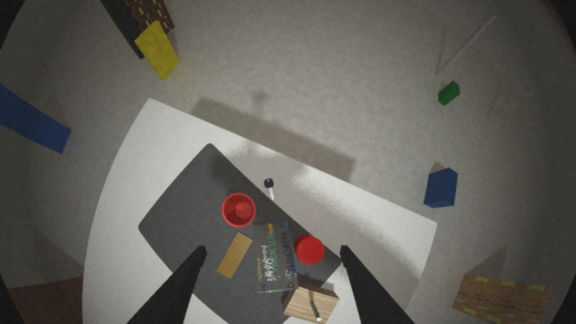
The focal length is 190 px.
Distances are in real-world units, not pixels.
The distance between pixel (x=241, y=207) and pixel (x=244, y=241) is 0.07 m.
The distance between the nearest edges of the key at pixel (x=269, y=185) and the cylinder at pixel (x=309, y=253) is 0.09 m.
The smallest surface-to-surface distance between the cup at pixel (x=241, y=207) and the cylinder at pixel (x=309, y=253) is 0.08 m.
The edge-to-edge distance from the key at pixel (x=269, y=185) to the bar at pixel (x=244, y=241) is 0.09 m.
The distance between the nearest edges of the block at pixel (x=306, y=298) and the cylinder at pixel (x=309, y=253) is 0.05 m.
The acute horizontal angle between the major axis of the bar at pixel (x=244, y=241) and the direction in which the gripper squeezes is 60 degrees.
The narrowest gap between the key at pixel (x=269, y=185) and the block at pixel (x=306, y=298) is 0.16 m.
